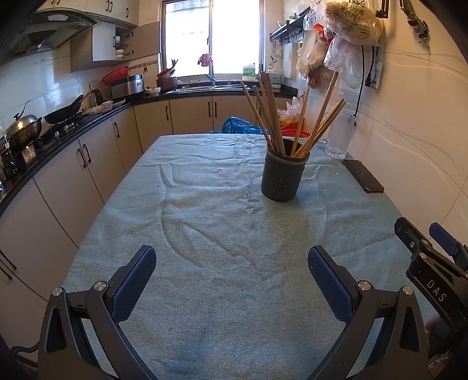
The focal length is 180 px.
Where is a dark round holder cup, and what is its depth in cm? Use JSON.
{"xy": [281, 170], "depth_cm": 29.7}
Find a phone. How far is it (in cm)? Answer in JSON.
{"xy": [356, 168], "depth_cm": 44.9}
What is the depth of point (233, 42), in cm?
143.6
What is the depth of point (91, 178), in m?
0.862
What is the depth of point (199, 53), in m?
1.508
